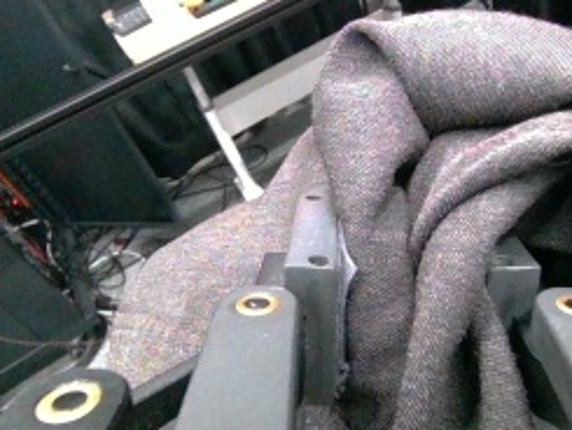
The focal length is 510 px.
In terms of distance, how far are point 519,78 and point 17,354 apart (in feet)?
5.550

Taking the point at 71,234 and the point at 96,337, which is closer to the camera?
the point at 96,337

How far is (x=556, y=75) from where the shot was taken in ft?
0.272

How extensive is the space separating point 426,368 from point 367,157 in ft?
0.133

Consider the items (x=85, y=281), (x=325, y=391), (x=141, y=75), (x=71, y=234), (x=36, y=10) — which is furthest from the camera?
(x=71, y=234)

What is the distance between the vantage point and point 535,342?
73 millimetres

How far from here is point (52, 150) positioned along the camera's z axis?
179.9cm

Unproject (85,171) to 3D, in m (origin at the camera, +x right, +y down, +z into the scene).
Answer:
(-0.660, -0.144, 1.792)

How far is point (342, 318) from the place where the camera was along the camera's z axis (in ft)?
0.292

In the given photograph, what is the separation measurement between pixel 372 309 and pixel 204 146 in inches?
84.57

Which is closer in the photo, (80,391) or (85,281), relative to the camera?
(80,391)

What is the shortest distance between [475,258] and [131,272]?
73.80 inches

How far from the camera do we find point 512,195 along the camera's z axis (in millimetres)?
82

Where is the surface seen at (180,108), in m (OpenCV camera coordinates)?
(-0.405, -0.420, 2.079)

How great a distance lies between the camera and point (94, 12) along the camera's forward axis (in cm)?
190.9

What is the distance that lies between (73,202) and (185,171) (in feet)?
1.537

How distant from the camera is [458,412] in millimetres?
77

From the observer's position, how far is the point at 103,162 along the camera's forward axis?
5.613 ft

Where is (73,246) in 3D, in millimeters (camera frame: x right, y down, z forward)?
(-771, 117, 1980)

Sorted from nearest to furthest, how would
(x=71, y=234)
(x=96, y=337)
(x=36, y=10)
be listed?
(x=36, y=10) < (x=96, y=337) < (x=71, y=234)

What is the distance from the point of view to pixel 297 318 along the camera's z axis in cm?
7.2

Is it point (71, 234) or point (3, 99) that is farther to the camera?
point (71, 234)

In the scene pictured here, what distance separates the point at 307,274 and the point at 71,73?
151.6 cm
